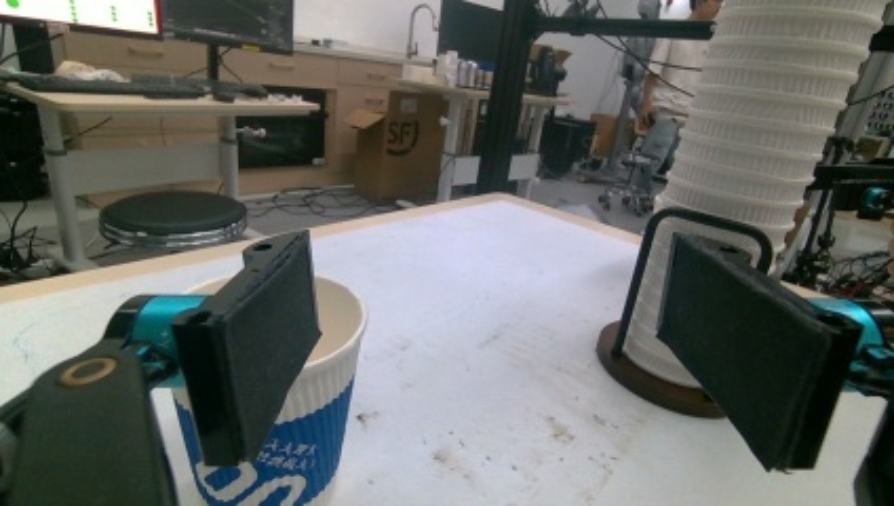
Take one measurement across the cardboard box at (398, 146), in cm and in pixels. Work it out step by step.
Actual span ~ 60.1 cm
Opposite edges: (395, 91), (401, 196)
Span in pixels = sqrt((401 - 395)**2 + (196 - 91)**2) = 105 px
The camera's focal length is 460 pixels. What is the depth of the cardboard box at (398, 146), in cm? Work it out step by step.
Distance = focal length * actual span / span in pixels = 460 * 60.1 / 105 = 263.3 cm
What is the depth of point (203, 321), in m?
0.064
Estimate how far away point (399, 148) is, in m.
2.660
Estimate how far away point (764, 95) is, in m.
0.247
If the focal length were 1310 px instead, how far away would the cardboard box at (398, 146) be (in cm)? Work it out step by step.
Distance = focal length * actual span / span in pixels = 1310 * 60.1 / 105 = 749.8 cm
